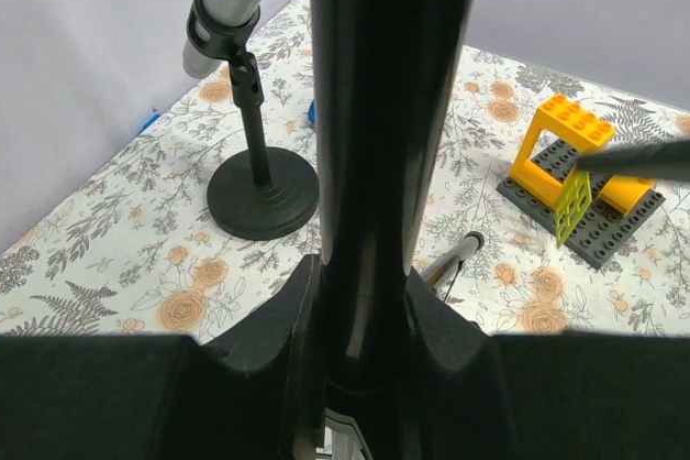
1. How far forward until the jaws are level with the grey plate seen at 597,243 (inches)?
7.1 inches
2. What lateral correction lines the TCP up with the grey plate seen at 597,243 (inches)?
Right by 8.9 inches
